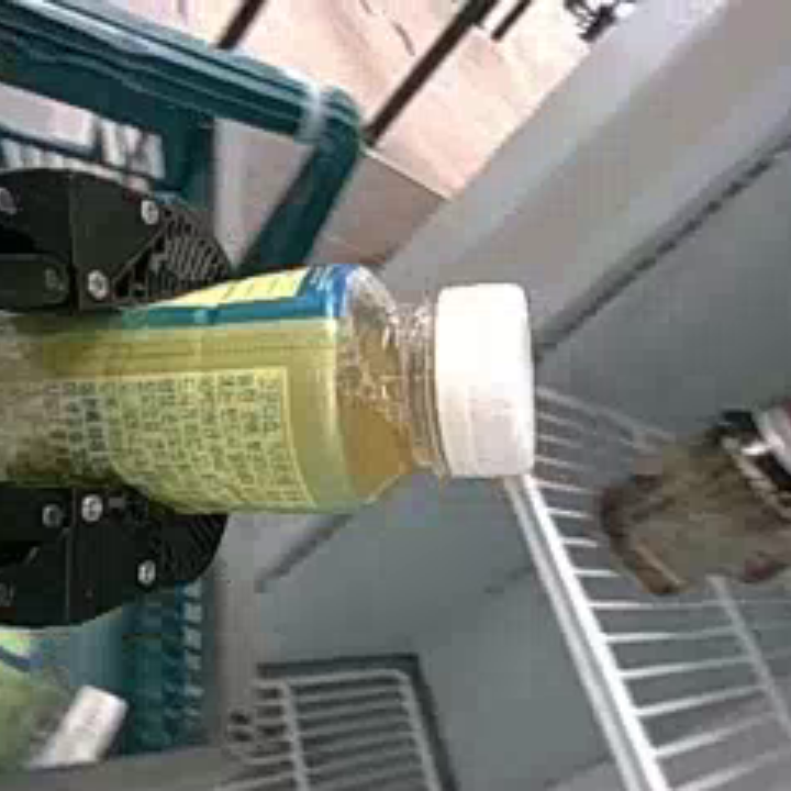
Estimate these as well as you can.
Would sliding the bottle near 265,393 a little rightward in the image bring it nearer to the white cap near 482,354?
Yes.
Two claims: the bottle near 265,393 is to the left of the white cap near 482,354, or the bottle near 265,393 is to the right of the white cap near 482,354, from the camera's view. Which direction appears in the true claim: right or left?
Left.
